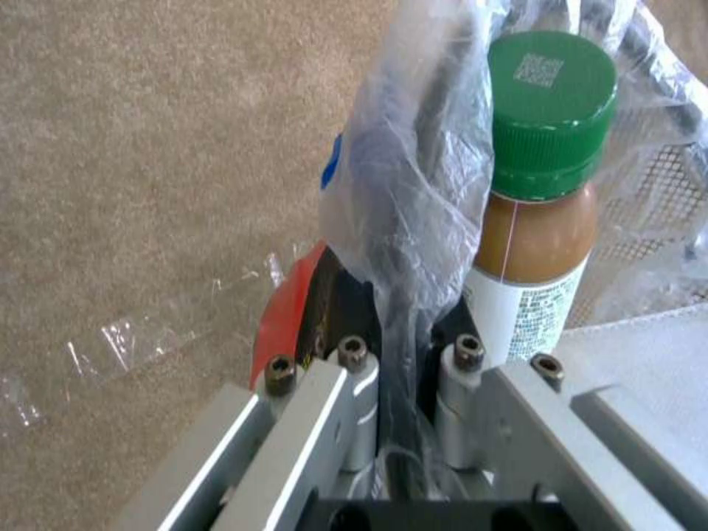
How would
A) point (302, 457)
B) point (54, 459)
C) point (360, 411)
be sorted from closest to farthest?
1. point (302, 457)
2. point (360, 411)
3. point (54, 459)

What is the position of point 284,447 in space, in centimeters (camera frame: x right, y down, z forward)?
(-1.3, 2.6, 7.0)

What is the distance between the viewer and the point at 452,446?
10.2 centimetres

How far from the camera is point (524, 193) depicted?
15.3 cm

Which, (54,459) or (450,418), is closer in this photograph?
(450,418)

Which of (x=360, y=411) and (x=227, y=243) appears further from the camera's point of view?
(x=227, y=243)

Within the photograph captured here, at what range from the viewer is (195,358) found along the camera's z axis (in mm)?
416

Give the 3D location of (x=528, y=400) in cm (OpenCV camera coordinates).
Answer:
(3.7, 2.1, 7.6)

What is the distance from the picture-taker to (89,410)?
372 mm

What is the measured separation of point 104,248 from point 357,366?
401 mm

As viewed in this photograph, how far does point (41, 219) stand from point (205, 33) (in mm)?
247

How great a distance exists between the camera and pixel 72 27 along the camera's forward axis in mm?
403

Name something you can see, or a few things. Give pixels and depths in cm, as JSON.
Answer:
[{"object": "bottle", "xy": [543, 222], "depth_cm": 15.7}]

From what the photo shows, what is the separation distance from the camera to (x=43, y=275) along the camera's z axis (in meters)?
0.37

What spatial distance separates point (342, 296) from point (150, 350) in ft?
1.19

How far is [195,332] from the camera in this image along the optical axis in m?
0.42

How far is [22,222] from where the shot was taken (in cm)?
36.5

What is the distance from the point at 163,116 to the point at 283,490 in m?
0.46
